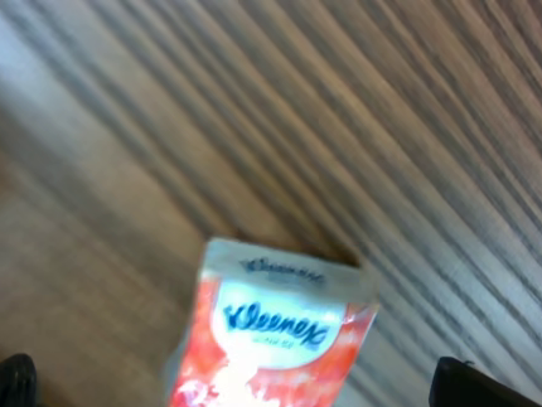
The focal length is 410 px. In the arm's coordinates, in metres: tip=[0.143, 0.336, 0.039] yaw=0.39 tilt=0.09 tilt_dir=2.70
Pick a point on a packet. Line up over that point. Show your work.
Packet: pixel (281, 320)
Going straight down, the gripper lands at: (239, 322)
Offset right in the image ≈ 0.012 m
Offset up in the image ≈ 0.000 m
Image right, in the arm's axes = (cos(yaw), sin(yaw)) = (cos(0.39), sin(0.39)) = (0.925, 0.380)
Image up, in the arm's axes = (-sin(yaw), cos(yaw)) = (-0.380, 0.925)
Move = offset right × image right + offset up × image up = 0.012 × (0.925, 0.380) + 0.000 × (-0.380, 0.925) = (0.011, 0.005) m
Target = tip + move = (0.143, 0.336) + (0.011, 0.005) = (0.154, 0.341) m
Length of the move = √(0.011² + 0.005²) = 0.012 m
Lined up to begin with (within 0.02 m)? 0.012 < 0.02, so yes
